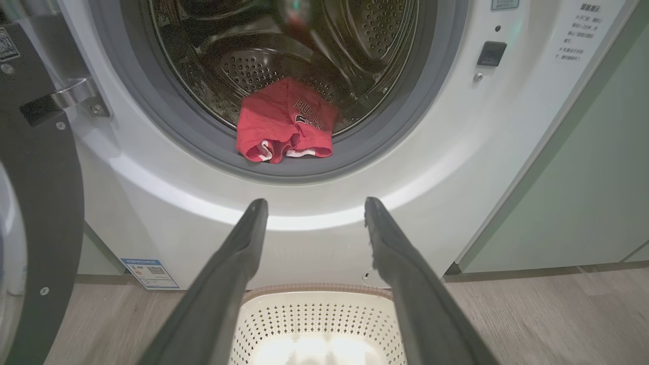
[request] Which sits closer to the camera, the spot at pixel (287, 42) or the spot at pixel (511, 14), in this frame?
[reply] The spot at pixel (511, 14)
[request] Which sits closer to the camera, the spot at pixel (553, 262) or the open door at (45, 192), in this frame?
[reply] The open door at (45, 192)
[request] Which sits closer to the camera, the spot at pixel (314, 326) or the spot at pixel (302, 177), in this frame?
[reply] The spot at pixel (302, 177)
